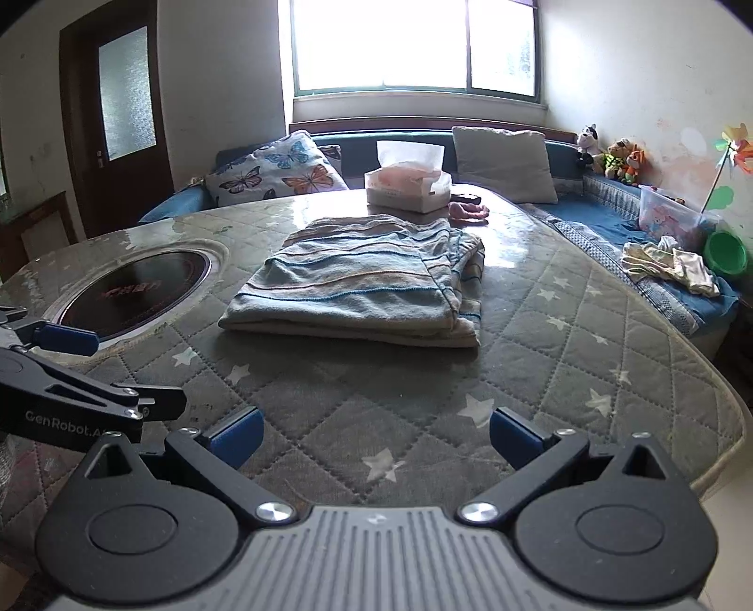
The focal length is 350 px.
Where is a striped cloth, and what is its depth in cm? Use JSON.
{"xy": [380, 278], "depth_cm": 27.6}
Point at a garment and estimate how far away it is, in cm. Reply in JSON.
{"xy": [660, 259], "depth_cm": 103.1}
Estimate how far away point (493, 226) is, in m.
0.468
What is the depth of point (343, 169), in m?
1.794
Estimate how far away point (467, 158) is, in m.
1.773
